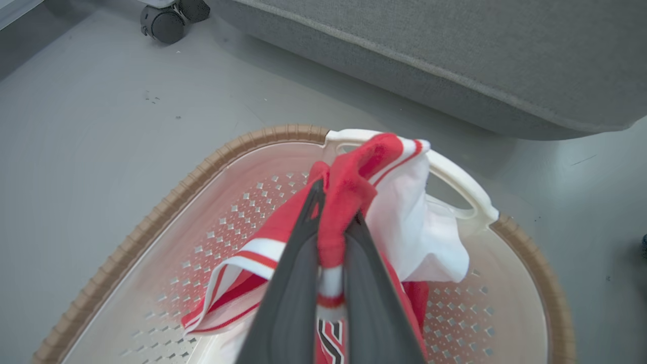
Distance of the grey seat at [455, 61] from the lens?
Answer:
8.7 inches
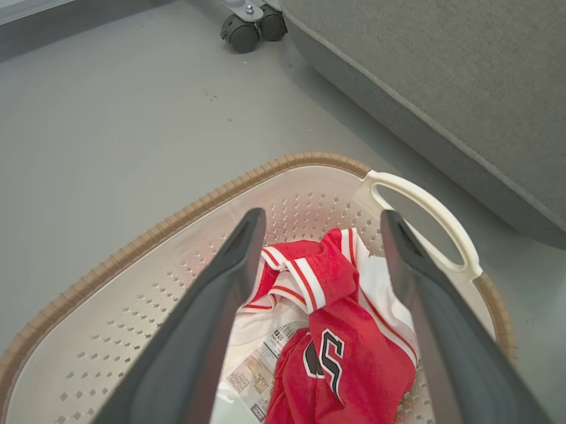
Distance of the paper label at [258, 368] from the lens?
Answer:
11.9 inches
